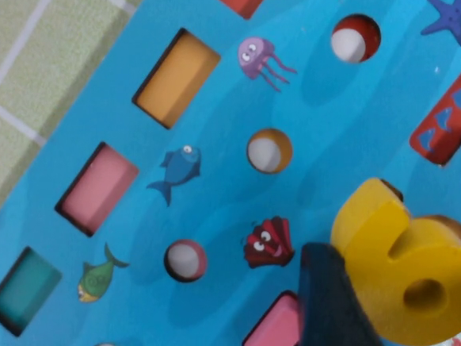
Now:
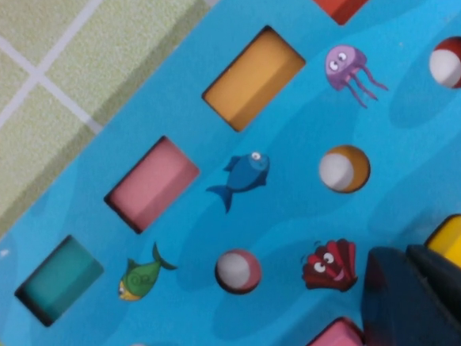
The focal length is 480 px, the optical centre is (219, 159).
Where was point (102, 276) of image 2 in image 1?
[61, 282]
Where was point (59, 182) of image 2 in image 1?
[12, 197]
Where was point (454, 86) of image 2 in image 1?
[359, 61]
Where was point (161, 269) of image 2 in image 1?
[114, 268]
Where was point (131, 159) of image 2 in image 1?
[74, 167]
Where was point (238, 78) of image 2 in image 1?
[165, 80]
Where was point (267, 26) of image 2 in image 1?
[182, 29]
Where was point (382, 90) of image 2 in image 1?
[292, 73]
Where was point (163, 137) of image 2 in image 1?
[102, 143]
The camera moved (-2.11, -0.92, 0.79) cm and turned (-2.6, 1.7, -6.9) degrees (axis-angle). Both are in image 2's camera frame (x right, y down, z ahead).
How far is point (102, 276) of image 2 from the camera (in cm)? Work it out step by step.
In image 1: (61, 282)
Lens distortion: small
Without the rotation = (61, 282) rotated by (2.6, -1.7, 6.9) degrees = (34, 240)
Shift in x = 34 - 102 = -68 px
Pixels from centre = 34 - 219 = -185 px
Depth = (focal length * move right - pixels from centre * move ahead) / shift = (480 * (-2.11) - (-185) * 0.79) / (-68) = (-1012.8 - (-146.15)) / (-68) = -866.65 / (-68) = 12.7 cm
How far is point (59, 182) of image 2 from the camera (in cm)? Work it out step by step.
In image 1: (12, 197)
Lens distortion: small
Without the rotation = (12, 197) rotated by (2.6, -1.7, 6.9) degrees = (-7, 149)
Shift in x = -7 - 59 = -66 px
Pixels from centre = -7 - 219 = -226 px
Depth = (focal length * move right - pixels from centre * move ahead) / shift = (480 * (-2.11) - (-226) * 0.79) / (-66) = (-1012.8 - (-178.54)) / (-66) = -834.26 / (-66) = 12.6 cm
